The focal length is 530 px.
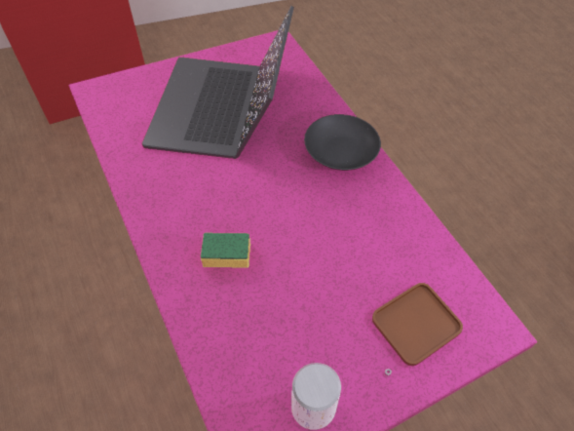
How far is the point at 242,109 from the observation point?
129.9cm

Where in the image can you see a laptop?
[215, 102]

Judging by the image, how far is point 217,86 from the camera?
53.09 inches

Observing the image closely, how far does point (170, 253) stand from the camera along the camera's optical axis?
1068 mm

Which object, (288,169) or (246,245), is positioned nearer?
(246,245)

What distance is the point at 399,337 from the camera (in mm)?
953

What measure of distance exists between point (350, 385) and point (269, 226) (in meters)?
0.37

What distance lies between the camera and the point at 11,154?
2472 mm

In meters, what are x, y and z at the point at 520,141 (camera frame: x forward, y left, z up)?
(2.548, -1.160, 0.366)

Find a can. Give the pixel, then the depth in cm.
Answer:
(315,395), 78.7 cm

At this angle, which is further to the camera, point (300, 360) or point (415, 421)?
point (415, 421)

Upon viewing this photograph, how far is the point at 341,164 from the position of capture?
1206 mm

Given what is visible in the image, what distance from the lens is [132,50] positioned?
2.48 metres

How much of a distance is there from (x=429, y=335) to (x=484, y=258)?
1.31 meters

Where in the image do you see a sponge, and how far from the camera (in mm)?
(225, 250), 1027 mm

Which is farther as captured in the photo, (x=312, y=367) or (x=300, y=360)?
(x=300, y=360)

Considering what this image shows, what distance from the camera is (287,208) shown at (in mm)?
1135

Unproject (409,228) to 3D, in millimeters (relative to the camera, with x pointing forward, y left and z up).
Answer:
(1103, -260, -28)

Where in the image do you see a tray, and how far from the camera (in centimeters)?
[417,324], 96.9 centimeters

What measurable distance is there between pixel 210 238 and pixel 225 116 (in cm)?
36.8

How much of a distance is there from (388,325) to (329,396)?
0.758 feet
